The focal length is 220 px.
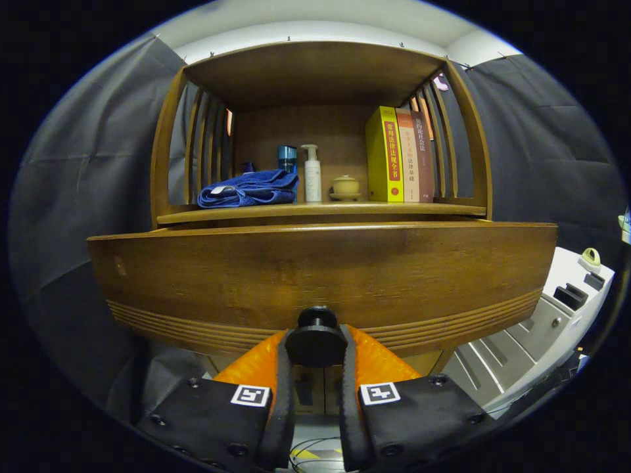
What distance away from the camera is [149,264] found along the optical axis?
0.137 metres

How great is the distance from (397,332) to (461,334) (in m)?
0.067

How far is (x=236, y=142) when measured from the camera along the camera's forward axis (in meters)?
0.598

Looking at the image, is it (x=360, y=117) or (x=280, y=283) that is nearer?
(x=280, y=283)

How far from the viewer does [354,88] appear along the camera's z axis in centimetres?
44.9

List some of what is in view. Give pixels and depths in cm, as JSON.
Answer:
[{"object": "wooden drawer", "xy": [319, 276], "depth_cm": 13.4}, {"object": "dark round knob", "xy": [316, 341], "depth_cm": 10.0}]

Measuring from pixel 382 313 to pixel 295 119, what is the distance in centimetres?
66.1

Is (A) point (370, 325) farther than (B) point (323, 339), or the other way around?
(A) point (370, 325)

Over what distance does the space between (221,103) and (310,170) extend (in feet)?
1.177

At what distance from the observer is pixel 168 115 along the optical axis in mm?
258

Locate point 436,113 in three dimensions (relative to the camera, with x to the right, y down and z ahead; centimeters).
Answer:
(28.4, -34.2, 37.1)

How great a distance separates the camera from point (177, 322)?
14.2 centimetres

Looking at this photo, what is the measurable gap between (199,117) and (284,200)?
0.335 m

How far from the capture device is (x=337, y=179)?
521mm

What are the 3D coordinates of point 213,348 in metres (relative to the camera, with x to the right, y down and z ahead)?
(-0.086, 0.106, 0.141)

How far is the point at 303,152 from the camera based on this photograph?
1.931ft

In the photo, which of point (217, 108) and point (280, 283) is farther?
point (217, 108)

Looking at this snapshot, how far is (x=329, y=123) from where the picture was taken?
575 mm
